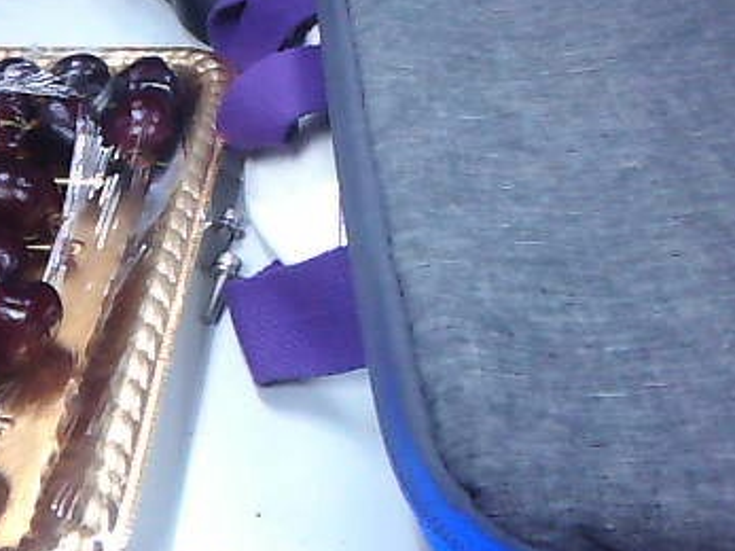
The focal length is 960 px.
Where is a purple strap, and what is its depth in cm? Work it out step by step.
Pixel: (293, 312)
Edges: (284, 268), (312, 375)
Size in the image = sqrt((312 - 284)**2 + (375 - 268)**2) = 111 px
Physical size ~ 3.1 cm
Depth = focal length * physical size / size in the image = 960 * 3.1 / 111 = 26.8 cm
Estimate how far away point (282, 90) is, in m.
0.311
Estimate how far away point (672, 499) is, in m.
0.171
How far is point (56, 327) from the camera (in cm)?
28.2
